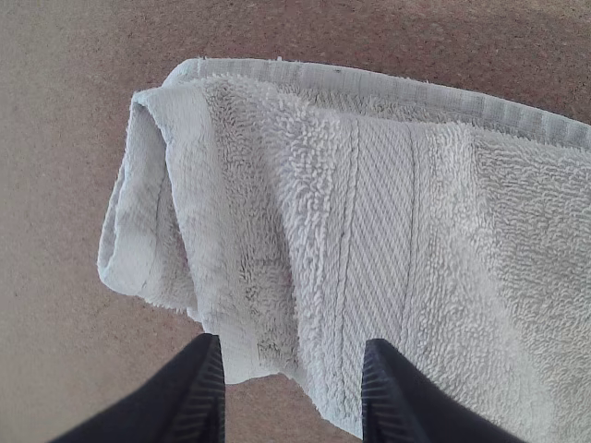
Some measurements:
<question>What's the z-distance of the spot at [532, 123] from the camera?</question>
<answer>I'd say 15.6 centimeters.</answer>
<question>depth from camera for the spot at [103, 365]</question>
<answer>The depth is 24.8 centimeters.</answer>
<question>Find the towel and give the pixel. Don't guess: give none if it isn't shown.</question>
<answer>[388, 221]</answer>
